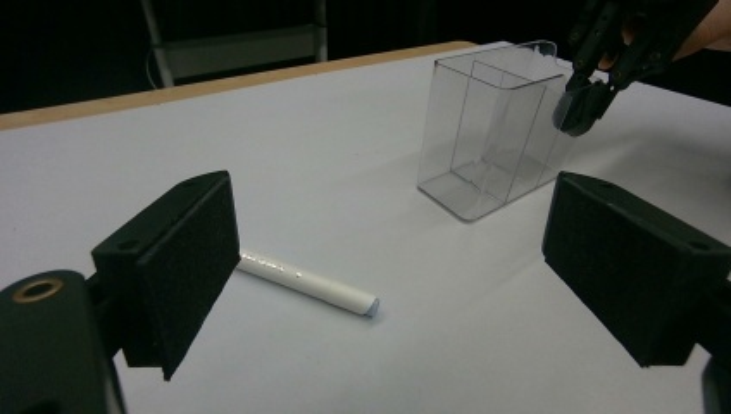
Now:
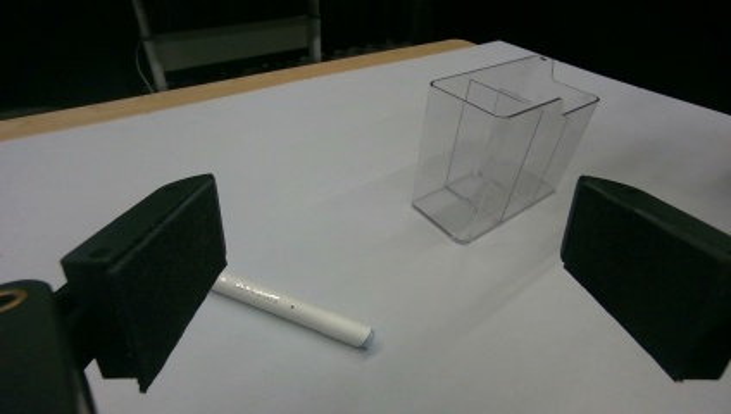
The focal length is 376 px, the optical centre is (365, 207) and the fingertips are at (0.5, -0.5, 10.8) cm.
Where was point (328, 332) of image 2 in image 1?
[333, 300]
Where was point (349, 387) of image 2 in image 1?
[353, 352]
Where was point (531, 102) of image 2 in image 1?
[535, 79]
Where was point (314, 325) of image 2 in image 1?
[320, 293]
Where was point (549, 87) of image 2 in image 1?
[552, 70]
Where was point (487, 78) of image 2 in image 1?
[491, 60]
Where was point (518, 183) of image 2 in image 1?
[520, 168]
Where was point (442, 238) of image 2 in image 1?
[447, 218]
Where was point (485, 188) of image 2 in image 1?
[488, 173]
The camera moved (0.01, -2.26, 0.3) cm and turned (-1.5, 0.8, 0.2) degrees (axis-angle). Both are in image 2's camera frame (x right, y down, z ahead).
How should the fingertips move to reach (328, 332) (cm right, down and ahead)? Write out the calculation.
Match in image 1: (333, 300)
Lens distortion: small
Without the rotation = (333, 300) rotated by (1.5, -0.8, -0.2) degrees = (328, 290)
Shift in y = 290 - 332 = -42 px
Pixels from centre = 290 - 207 = 83 px
Depth = (focal length × move down - pixels from centre × move ahead) / shift = (376 × (-2.26) - 83 × 0.3) / (-42) = (-849.76 - 24.9) / (-42) = -874.66 / (-42) = 20.8 cm
Right of the camera = (x - centre x) × depth / focal length = (328 - 365) × 20.8 / 376 = -2.0 cm
Down from the camera = (y - centre y) × depth / focal length = (332 - 207) × 20.8 / 376 = 6.9 cm
From the fingertips = (right, down, depth) - fingertips = (-2.0, 6.9, 20.8) - (0.5, -0.5, 10.8) = (-2.5, 7.4, 10.0) cm
Between the fingers? no
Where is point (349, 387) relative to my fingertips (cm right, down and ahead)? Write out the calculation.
Match in image 1: (353, 352)
Lens distortion: small
Without the rotation = (353, 352) rotated by (1.5, -0.8, -0.2) degrees = (348, 341)
Shift in y = 341 - 387 = -46 px
Pixels from centre = 341 - 207 = 134 px
Depth = (focal length × move down - pixels from centre × move ahead) / shift = (376 × (-2.26) - 134 × 0.3) / (-46) = (-849.76 - 40.2) / (-46) = -889.96 / (-46) = 19.3 cm
Right of the camera = (x - centre x) × depth / focal length = (349 - 365) × 19.3 / 376 = -0.8 cm
Down from the camera = (y - centre y) × depth / focal length = (387 - 207) × 19.3 / 376 = 9.2 cm
From the fingertips = (right, down, depth) - fingertips = (-0.8, 9.2, 19.3) - (0.5, -0.5, 10.8) = (-1.3, 9.7, 8.5) cm
Between the fingers? no
